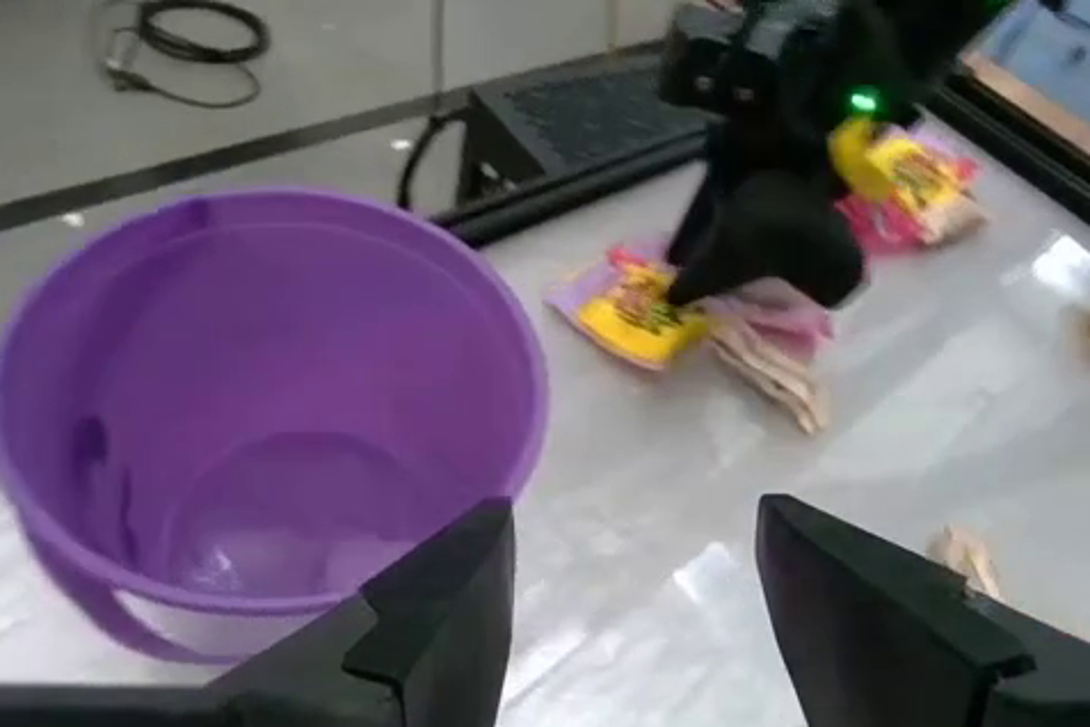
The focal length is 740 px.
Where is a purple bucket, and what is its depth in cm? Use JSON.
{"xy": [263, 401], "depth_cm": 29.3}
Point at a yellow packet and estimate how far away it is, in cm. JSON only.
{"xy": [629, 316], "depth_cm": 39.6}
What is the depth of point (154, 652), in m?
0.177
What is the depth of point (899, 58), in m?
0.312
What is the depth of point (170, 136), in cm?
161.5
